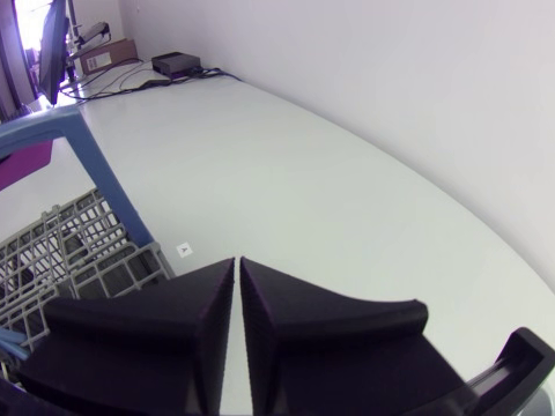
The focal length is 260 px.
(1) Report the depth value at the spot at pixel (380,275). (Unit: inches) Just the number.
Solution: 10.5
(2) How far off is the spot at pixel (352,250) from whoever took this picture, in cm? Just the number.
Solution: 29.2
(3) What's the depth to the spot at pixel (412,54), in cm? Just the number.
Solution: 32.2
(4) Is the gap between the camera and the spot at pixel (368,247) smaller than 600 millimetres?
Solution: Yes
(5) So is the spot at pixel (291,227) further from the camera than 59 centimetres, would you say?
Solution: No
